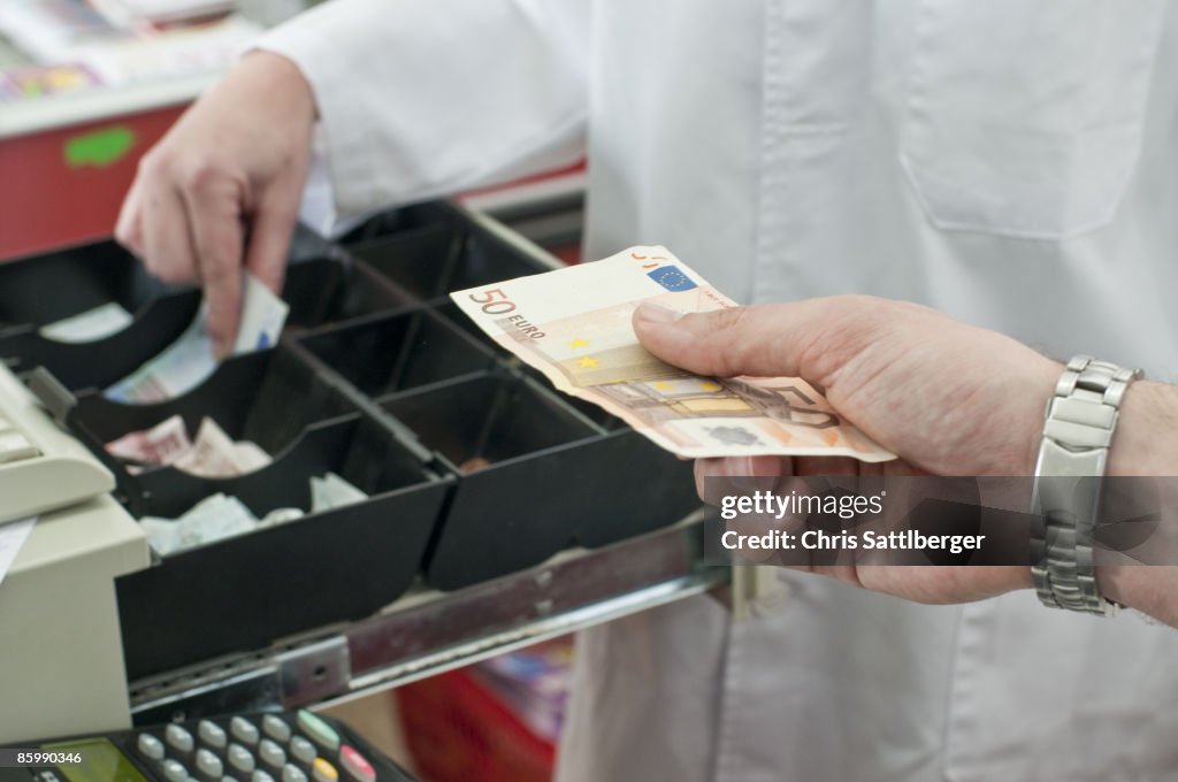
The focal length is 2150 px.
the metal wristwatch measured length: 7.5 cm
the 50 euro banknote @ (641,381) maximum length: 14.7 cm
